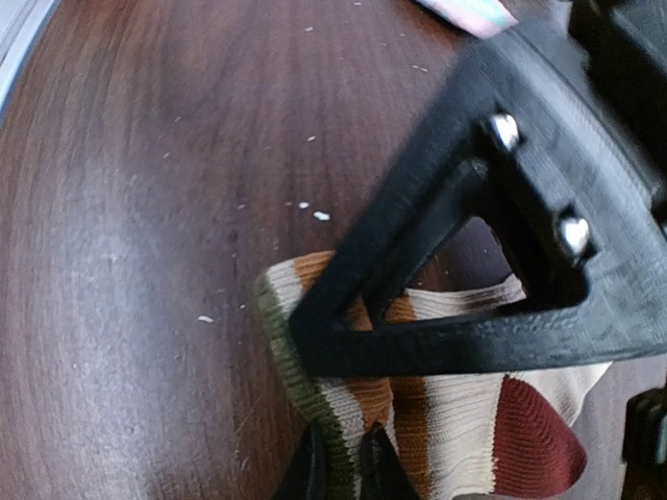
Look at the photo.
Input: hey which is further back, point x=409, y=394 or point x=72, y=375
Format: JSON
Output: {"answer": "point x=409, y=394"}
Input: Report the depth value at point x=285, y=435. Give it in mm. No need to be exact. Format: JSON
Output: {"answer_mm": 94}
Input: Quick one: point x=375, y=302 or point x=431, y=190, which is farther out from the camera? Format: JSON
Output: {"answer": "point x=375, y=302"}
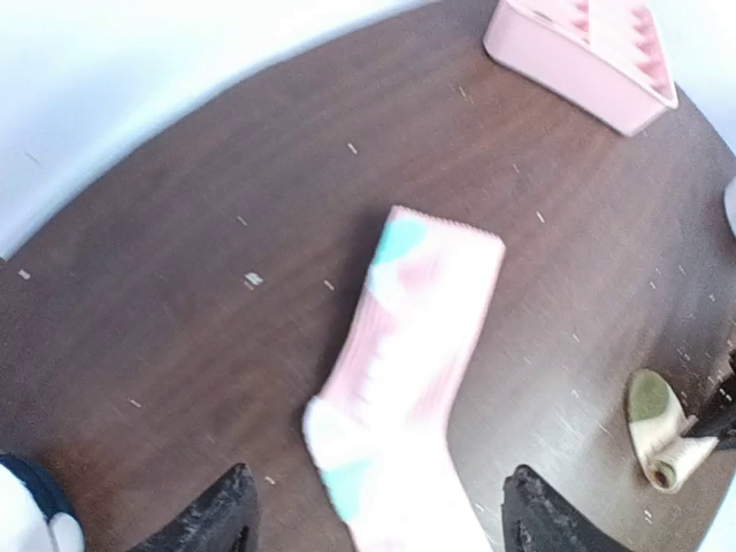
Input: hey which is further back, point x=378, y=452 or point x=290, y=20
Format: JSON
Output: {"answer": "point x=290, y=20"}
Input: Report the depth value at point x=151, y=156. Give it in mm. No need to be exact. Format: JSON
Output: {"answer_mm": 286}
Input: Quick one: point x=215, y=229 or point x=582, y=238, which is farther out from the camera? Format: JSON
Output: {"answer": "point x=582, y=238"}
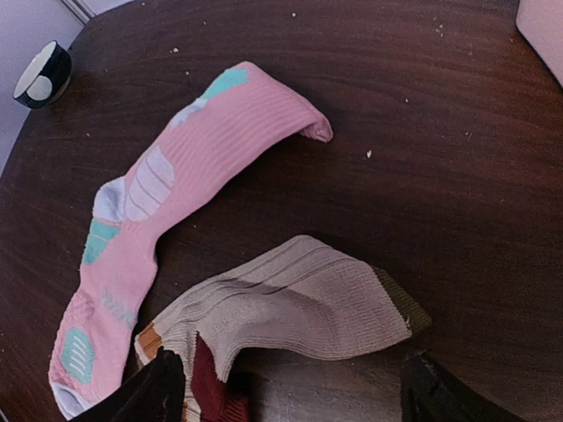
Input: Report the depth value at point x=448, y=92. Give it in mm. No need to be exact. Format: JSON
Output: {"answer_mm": 190}
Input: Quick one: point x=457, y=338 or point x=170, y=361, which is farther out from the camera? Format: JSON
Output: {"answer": "point x=457, y=338"}
